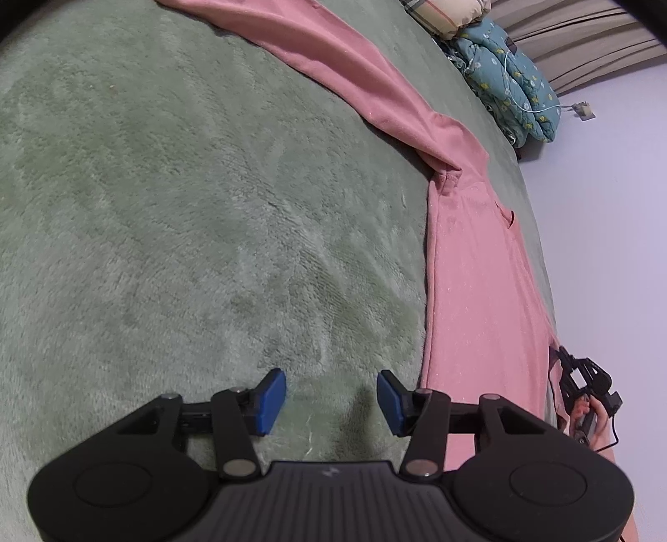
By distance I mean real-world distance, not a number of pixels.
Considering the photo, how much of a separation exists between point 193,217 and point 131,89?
0.287 ft

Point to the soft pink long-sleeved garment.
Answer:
(480,267)

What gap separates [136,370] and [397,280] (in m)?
0.170

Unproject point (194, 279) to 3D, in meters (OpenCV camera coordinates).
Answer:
(-0.057, -0.009, 0.123)

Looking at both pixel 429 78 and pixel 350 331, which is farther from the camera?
pixel 429 78

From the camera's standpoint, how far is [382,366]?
0.182 meters

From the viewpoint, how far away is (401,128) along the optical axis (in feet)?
0.783

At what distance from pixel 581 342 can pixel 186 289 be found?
1100 millimetres

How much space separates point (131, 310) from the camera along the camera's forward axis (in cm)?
10.3

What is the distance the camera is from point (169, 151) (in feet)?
0.399

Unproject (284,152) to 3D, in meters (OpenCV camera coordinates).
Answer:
(-0.027, -0.089, 0.170)

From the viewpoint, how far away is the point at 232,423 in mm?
80

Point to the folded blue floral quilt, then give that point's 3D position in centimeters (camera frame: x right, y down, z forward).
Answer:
(509, 79), at (72.9, -89.5, 85.3)

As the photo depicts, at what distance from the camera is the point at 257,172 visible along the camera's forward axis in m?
0.154

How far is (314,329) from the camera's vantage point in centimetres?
15.6

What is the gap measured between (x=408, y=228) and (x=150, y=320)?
0.655 ft

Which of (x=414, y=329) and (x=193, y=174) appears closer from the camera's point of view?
(x=193, y=174)

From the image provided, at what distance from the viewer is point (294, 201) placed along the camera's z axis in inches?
6.51

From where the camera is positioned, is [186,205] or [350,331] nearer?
[186,205]

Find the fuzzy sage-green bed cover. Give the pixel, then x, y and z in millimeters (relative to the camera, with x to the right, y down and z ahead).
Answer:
[188, 209], at (-63, -41, 125)
